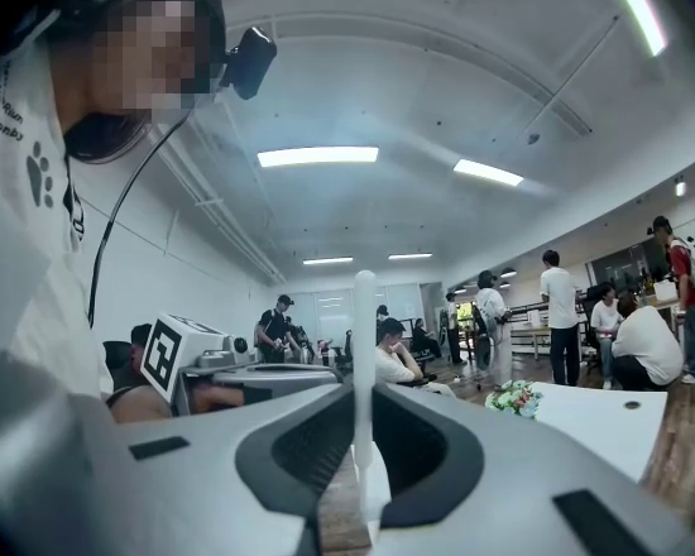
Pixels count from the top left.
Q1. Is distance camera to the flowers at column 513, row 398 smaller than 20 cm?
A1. no

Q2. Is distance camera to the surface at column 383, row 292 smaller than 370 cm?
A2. no

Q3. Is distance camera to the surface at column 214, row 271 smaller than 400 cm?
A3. yes

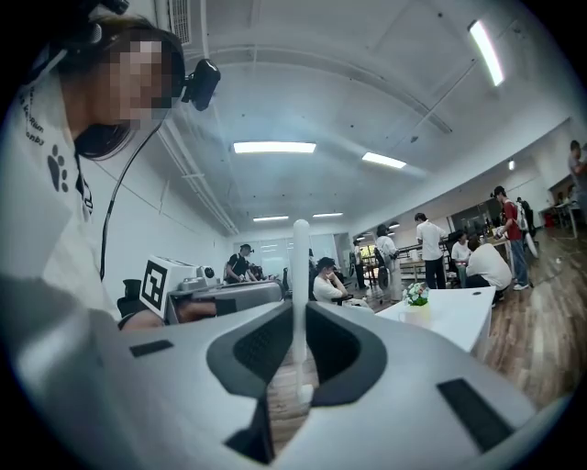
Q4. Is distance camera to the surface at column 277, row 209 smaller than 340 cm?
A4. no

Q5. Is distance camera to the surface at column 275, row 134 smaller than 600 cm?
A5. yes

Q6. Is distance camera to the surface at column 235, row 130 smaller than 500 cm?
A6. yes

